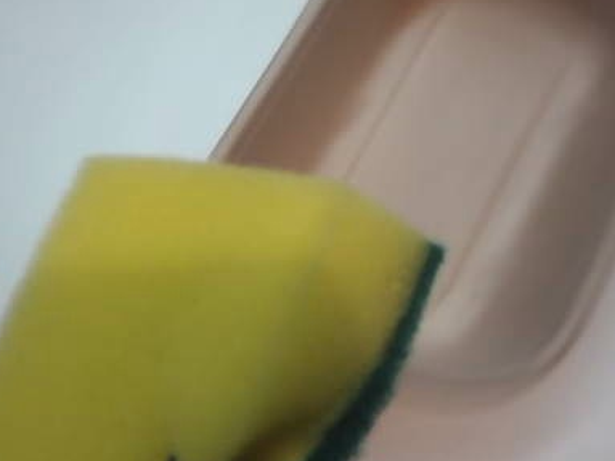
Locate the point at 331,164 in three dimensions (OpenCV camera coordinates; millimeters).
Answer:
(9, -24, 263)

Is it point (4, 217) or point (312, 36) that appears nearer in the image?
point (312, 36)

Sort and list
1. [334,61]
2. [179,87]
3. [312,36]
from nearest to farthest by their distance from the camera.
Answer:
[312,36], [334,61], [179,87]

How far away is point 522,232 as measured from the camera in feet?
0.84

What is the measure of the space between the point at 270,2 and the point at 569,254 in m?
0.15

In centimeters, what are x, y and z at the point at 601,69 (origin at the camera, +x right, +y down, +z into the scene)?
(10.5, -5.8, 26.5)

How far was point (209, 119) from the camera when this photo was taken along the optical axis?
27.2cm

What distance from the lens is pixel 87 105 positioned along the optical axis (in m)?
0.27

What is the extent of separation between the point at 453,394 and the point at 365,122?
99 mm

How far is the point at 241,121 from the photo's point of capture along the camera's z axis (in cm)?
21.7

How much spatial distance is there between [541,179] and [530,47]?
0.172ft

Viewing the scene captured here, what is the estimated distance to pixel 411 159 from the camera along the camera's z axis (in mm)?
264

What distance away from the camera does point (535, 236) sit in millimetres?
257

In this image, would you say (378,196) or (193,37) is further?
(193,37)

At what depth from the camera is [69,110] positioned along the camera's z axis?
272mm

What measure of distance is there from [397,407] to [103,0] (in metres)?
0.19

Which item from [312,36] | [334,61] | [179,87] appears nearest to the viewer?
[312,36]

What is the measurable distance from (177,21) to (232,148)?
92 millimetres

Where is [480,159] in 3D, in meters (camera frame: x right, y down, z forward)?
(0.062, -0.025, 0.263)

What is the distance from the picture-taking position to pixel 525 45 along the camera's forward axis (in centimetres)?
27.6

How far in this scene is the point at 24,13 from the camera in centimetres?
28.3
